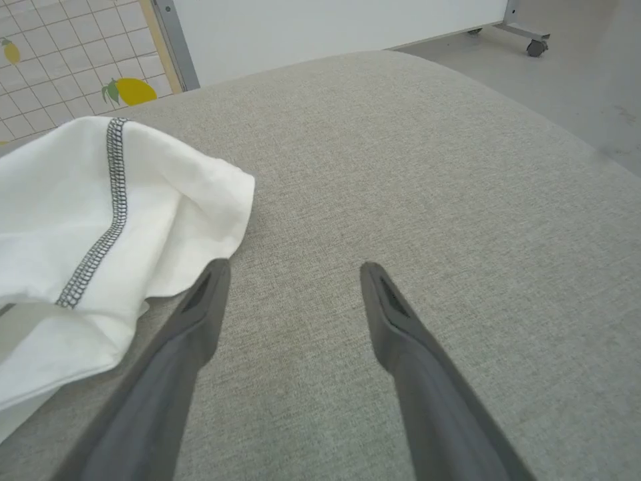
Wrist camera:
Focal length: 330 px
**Question:** Tell me the distance between the camera and the spot at (243, 159). (Unit: cm) Roughly is fine.
**Answer:** 24 centimeters

**Question:** Estimate how far the spot at (5, 428) lies from the spot at (531, 91) in the physical scene. (Unit: cm) Roughly is fine.
**Answer:** 129 centimeters

**Question:** Find out if the spot at (5, 428) is farther than 23 centimeters from the camera
Write 1 for yes and 0 for no.
**Answer:** 0

**Question:** The spot at (347, 157) or the spot at (531, 91): which one is farther away from the camera?
**Answer:** the spot at (531, 91)

**Question:** Can you tell how far the spot at (456, 342) is from the camera? (Unit: cm) Roughly is fine.
**Answer:** 15 centimeters

**Question:** Is it the case that the spot at (584, 151) is closer to the camera than the spot at (72, 150)? Write 1 for yes and 0 for no.
**Answer:** 0

